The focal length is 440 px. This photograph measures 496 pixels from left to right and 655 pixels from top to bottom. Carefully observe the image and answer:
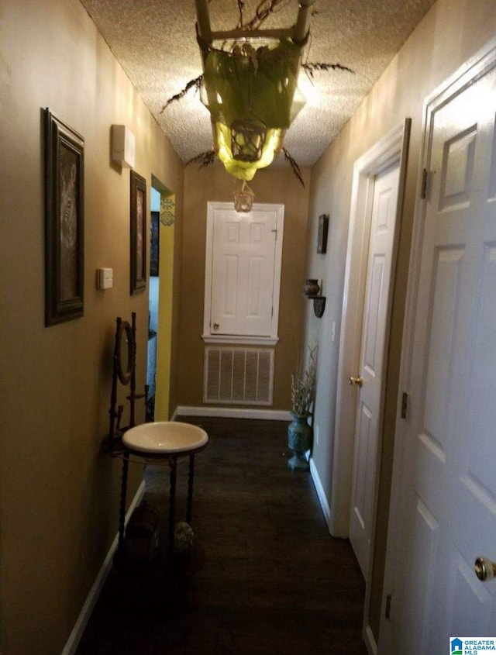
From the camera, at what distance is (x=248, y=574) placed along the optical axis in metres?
2.27

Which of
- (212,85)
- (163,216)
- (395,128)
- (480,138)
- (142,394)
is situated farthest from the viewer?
(163,216)

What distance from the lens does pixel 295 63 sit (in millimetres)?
1409

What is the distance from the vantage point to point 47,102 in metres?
1.34

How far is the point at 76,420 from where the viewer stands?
1712 mm

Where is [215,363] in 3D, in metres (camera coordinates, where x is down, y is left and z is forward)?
(0.37, 0.34, 4.54)

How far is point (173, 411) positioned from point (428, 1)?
3700 mm

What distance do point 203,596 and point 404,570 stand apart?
41.5 inches

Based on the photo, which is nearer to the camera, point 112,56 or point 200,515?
point 112,56

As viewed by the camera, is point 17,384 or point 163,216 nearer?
point 17,384

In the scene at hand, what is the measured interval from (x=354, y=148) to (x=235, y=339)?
7.80ft

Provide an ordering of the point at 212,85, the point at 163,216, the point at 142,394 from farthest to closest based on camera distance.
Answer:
1. the point at 163,216
2. the point at 142,394
3. the point at 212,85

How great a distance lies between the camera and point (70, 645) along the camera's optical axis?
1.71 m

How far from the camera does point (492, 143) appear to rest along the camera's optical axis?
1070 millimetres

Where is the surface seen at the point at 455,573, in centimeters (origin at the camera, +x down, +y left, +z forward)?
(65, -55, 117)

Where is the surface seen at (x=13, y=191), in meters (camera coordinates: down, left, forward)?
(-0.36, 0.62, 1.17)

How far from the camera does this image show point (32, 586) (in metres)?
1.38

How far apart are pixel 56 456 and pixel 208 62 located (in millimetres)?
1392

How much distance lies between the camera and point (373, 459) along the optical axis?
2.21 m

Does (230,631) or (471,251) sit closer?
(471,251)

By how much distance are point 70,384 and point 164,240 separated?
8.19 feet

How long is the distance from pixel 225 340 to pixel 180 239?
1.09 meters

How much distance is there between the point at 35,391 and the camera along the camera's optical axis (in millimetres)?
1339
